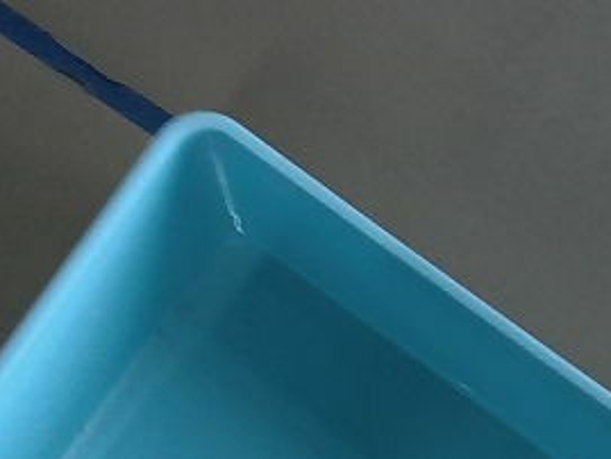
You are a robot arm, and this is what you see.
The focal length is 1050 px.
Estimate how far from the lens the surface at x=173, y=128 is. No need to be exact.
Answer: Roughly 11 inches.
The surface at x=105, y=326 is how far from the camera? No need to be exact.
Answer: Roughly 13 inches.
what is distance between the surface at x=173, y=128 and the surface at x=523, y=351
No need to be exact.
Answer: Roughly 4 inches.
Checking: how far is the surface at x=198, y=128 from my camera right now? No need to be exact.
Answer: Roughly 11 inches.
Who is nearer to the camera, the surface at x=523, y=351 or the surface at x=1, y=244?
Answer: The surface at x=523, y=351.
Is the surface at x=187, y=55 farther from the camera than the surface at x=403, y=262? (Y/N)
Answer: Y.
